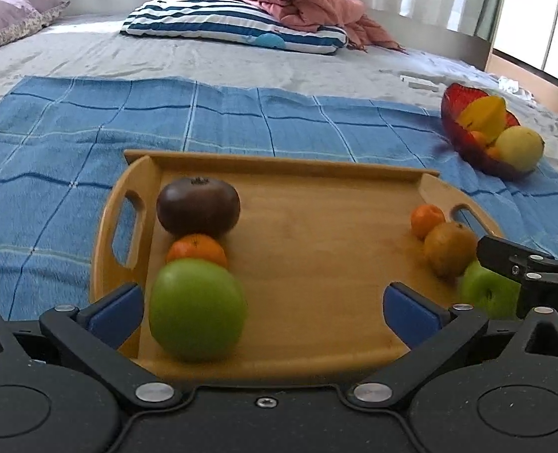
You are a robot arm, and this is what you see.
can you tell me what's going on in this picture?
a gripper is held over a tray with some fruit at either side, set on a cloth-covered bed with a bowl of more fruit behind it.
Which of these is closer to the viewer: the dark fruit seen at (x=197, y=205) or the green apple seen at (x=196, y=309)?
The green apple.
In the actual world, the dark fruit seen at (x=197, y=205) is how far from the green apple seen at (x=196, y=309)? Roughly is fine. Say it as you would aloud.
Ten centimetres.
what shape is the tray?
it's roughly rectangular with curved handles at the ends.
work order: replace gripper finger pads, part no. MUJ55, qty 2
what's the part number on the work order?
the part number is MUJ55.
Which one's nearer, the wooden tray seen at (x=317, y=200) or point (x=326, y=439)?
Point (x=326, y=439).
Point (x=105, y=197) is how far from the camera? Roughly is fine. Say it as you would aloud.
Thirty-three centimetres.
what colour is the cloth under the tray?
blue with pale lines
